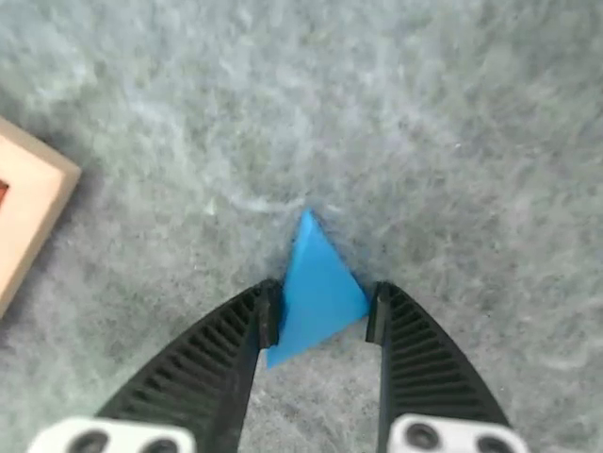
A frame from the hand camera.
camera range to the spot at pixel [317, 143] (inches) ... 4.1
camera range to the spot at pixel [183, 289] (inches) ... 4.6
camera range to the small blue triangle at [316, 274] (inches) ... 4.3
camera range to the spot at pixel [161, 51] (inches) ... 3.8
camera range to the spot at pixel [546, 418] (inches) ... 5.3
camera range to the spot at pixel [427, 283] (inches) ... 4.7
